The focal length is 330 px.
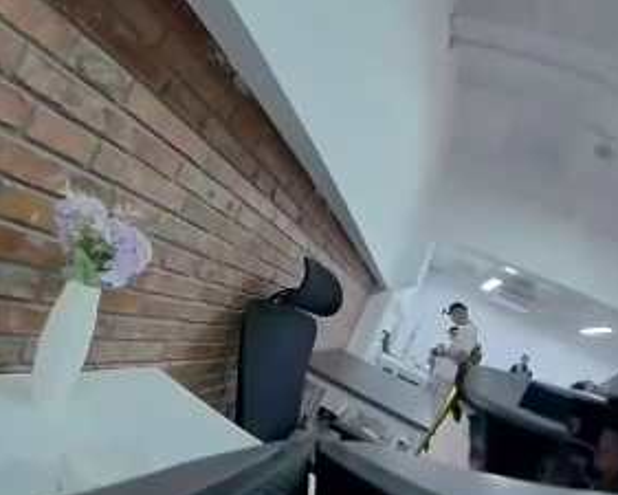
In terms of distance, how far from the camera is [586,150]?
7.990 ft

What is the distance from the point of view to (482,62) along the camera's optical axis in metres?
2.24

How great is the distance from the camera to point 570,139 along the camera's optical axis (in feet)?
8.00

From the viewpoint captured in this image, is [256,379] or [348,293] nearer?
[256,379]

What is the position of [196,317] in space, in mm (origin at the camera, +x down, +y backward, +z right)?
(195, -890, -315)

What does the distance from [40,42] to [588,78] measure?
2457 mm

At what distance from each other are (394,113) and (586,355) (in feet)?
16.71

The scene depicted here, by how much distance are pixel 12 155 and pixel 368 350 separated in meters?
3.17

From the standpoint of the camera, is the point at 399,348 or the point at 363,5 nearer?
the point at 363,5

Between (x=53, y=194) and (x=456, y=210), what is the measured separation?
3.33m

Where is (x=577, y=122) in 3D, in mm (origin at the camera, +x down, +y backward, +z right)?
(-1072, -2223, 2180)

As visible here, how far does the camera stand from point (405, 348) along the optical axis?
487.4 centimetres

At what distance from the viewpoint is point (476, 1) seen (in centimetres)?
176.9

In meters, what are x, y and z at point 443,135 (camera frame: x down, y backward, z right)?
(-0.990, -2.724, 1.157)

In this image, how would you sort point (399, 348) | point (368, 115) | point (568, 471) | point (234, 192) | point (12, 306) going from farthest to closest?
point (399, 348) → point (368, 115) → point (234, 192) → point (12, 306) → point (568, 471)

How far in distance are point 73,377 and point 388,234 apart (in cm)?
187.2

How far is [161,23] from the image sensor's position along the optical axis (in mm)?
505

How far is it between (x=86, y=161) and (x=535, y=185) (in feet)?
11.94

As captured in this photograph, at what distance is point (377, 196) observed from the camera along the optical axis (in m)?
1.55

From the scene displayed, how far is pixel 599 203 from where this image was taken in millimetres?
2707

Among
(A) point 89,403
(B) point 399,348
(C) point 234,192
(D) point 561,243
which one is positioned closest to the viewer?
(A) point 89,403

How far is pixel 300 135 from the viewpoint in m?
0.83

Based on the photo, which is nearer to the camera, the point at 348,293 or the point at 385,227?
the point at 385,227
